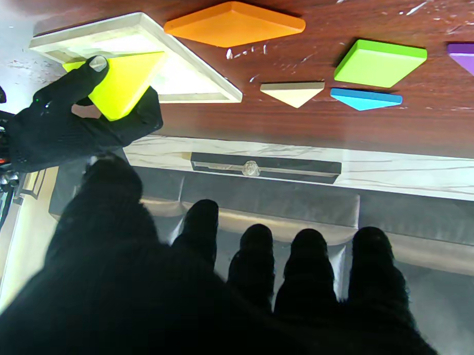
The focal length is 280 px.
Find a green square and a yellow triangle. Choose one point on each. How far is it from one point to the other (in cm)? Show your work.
Green square: at (377, 63), depth ≈ 20.2 cm
Yellow triangle: at (115, 97), depth ≈ 25.9 cm
Offset in the image plane ≈ 21.4 cm
Depth offset = 25.9 − 20.2 = 5.7 cm
Distance = √(offset in the image plane² + depth offset²) = √(21.4² + 5.7²) = 22.1 cm
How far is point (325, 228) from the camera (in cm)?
58.8
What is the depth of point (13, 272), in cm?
94.3
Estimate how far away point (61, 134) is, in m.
0.251
